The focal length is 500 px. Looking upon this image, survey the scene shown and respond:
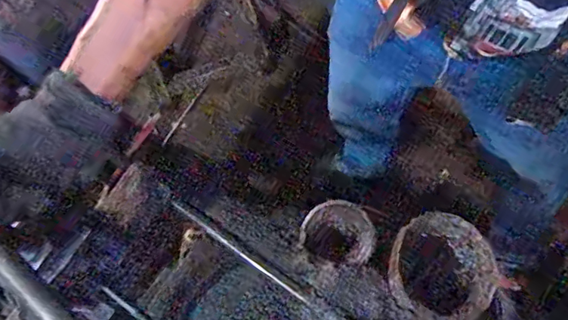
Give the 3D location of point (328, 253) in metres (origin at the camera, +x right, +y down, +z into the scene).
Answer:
(0.051, 0.108, 0.583)

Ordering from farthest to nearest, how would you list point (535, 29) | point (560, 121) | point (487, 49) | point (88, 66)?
1. point (560, 121)
2. point (487, 49)
3. point (535, 29)
4. point (88, 66)

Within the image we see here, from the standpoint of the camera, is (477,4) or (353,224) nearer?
(477,4)

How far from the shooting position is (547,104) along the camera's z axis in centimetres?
56.8

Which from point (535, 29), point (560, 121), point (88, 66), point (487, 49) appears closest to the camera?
point (88, 66)

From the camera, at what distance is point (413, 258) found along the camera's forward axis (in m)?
0.591

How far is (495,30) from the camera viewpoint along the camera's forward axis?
48.4 cm

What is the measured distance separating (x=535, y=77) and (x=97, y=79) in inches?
17.80

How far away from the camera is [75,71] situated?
0.420 m

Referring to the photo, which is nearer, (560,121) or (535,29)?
(535,29)

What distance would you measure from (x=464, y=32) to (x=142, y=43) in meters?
0.314

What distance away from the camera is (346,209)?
0.588 meters

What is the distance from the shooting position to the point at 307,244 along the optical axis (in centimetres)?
58.7

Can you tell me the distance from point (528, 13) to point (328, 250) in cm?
31.8

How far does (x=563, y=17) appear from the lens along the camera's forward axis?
44.6 cm

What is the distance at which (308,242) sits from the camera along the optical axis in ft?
1.927

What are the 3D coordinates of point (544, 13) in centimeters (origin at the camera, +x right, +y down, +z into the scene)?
(22.6, -12.7, 43.7)

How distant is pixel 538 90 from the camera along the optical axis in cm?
56.6

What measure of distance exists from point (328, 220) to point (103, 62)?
12.04 inches

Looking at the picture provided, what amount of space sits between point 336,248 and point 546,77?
0.297m

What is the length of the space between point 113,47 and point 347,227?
1.055ft

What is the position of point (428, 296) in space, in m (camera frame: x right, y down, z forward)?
(0.163, 0.153, 0.567)
